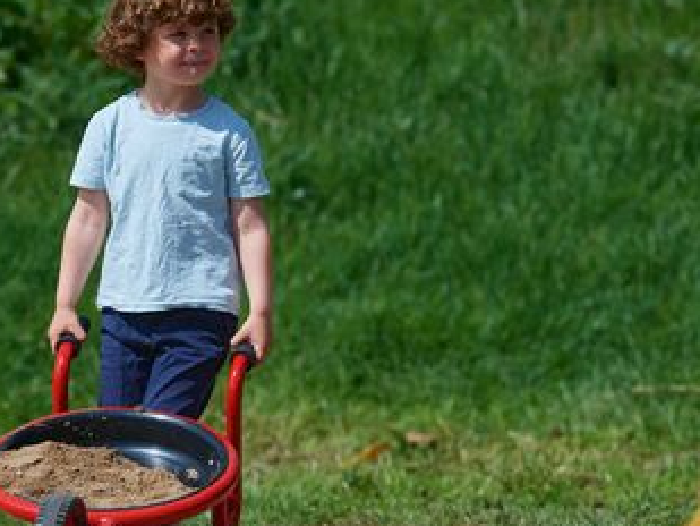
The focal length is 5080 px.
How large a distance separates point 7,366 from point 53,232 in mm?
1786

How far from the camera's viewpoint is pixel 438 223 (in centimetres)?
2364

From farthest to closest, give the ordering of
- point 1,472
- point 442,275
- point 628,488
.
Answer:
1. point 442,275
2. point 628,488
3. point 1,472

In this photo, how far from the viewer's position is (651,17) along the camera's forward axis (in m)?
26.9

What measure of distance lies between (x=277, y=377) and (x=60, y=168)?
2.96 meters

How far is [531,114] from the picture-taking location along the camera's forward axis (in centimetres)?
2506

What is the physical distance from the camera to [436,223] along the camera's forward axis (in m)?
23.6

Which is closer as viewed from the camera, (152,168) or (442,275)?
(152,168)

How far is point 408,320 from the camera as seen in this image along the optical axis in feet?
73.0

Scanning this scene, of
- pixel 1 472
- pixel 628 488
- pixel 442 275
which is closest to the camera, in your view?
pixel 1 472

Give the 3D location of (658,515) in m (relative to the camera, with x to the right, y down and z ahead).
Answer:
(1.09, 0.89, 18.02)

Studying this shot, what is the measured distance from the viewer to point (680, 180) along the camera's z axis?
24437 millimetres

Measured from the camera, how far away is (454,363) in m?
22.1

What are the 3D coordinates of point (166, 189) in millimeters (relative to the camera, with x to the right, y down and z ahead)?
(-502, -201, 13891)

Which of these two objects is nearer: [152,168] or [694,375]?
[152,168]

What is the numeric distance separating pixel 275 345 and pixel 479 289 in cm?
136

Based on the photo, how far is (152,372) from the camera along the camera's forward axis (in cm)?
1396

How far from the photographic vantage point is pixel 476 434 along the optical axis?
2078 cm

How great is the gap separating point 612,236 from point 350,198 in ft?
4.40

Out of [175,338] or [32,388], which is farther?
[32,388]

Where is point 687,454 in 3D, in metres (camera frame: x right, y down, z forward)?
(1.34, 0.76, 20.20)

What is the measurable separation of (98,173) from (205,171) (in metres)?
0.36

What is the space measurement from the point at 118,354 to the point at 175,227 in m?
0.42
